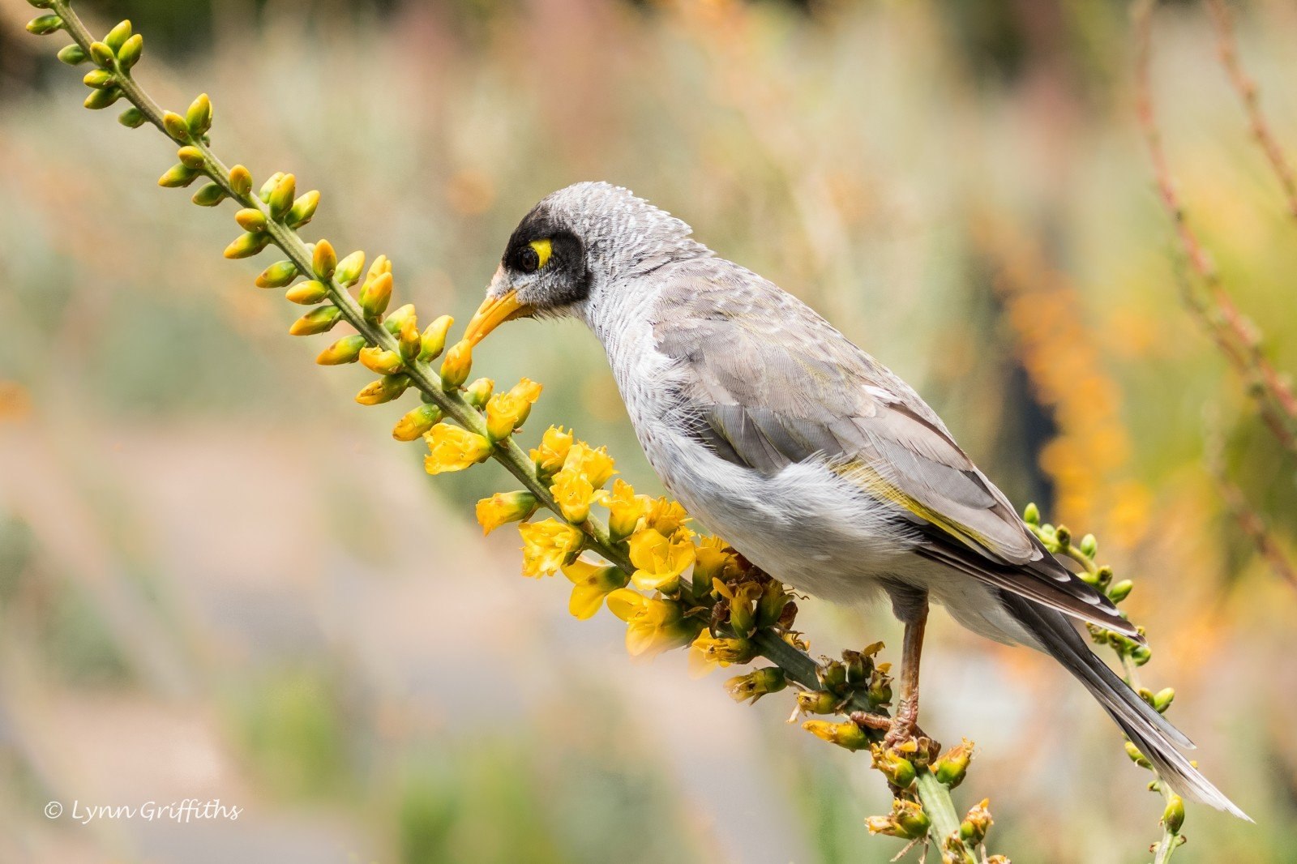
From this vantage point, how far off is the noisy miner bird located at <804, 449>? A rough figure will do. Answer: Around 0.40m.
